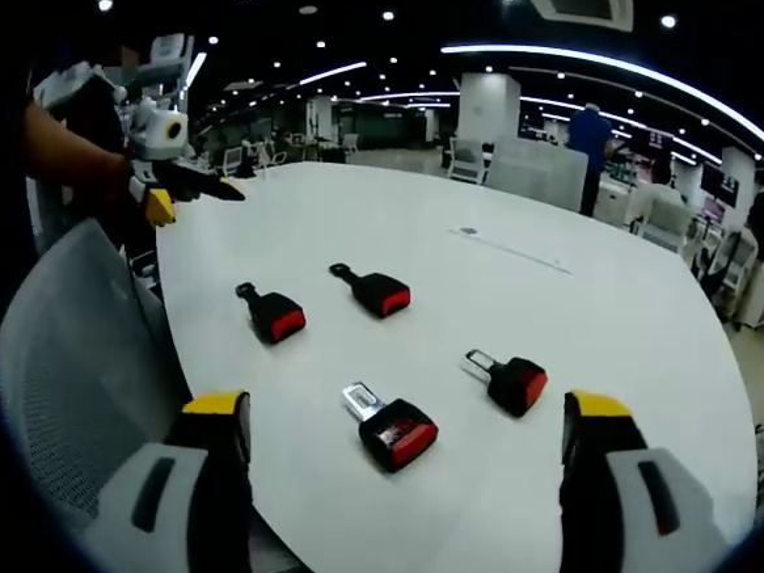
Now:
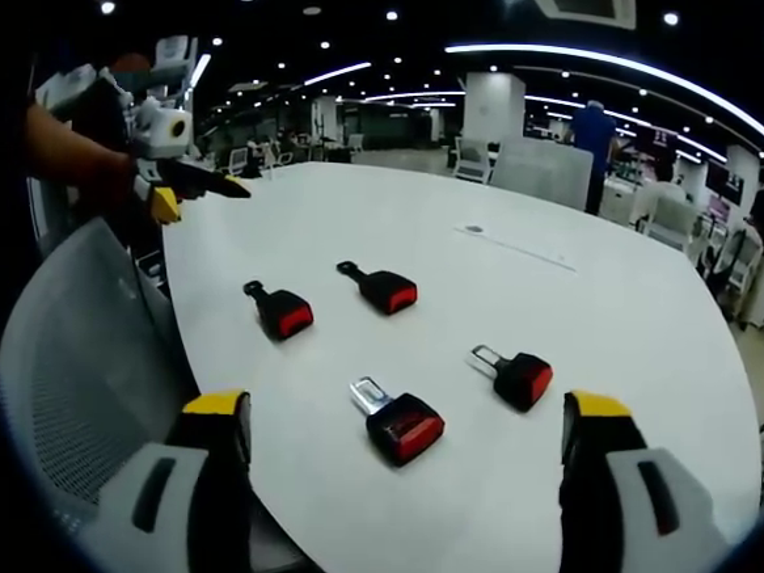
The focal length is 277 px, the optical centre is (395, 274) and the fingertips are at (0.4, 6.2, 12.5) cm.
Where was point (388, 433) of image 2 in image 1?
[381, 440]
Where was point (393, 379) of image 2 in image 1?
[386, 385]
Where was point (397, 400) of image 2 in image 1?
[390, 406]
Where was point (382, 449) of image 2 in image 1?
[374, 455]
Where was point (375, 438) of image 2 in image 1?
[368, 445]
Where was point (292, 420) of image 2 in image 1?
[285, 425]
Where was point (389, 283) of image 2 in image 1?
[382, 286]
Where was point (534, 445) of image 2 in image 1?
[528, 449]
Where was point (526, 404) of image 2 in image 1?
[520, 409]
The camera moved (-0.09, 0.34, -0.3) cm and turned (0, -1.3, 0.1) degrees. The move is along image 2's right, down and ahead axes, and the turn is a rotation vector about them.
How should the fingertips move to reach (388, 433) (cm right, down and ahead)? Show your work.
In image 1: (381, 440)
Lens distortion: too large to triangulate
Estimated depth ≈ 17.7 cm
Right of the camera ≈ -0.5 cm
Down from the camera ≈ 11.6 cm
From the fingertips = (right, down, depth) - fingertips = (-0.5, 11.6, 17.7) - (0.4, 6.2, 12.5) = (-0.9, 5.4, 5.2) cm
If I closed now, would that point be between the fingertips? no
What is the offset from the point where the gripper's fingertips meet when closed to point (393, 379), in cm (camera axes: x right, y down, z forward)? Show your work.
In image 1: (386, 385)
Lens distortion: small
Corrected for the turn = (386, 385) rotated by (0, 1.3, -0.1) degrees = (392, 385)
Parallax in y = 385 - 379 = 6 px, too small to triangulate
Estimated depth ≈ 25.3 cm
Right of the camera ≈ -0.2 cm
Down from the camera ≈ 10.2 cm
From the fingertips = (right, down, depth) - fingertips = (-0.2, 10.2, 25.3) - (0.4, 6.2, 12.5) = (-0.6, 4.0, 12.8) cm
If I closed now, would that point be between the fingertips? no
